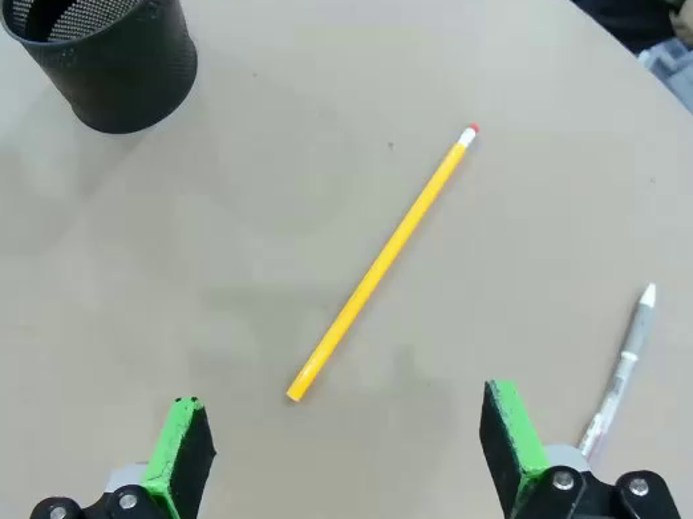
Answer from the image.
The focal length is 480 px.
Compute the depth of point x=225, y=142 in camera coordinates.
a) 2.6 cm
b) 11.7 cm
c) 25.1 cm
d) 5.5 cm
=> c
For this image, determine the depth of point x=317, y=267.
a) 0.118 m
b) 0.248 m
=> b
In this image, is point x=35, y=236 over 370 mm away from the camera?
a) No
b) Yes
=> a
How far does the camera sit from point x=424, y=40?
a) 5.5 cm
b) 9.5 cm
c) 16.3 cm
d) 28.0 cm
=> d
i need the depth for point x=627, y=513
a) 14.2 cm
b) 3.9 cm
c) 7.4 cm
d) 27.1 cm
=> c
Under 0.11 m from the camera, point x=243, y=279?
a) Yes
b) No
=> b
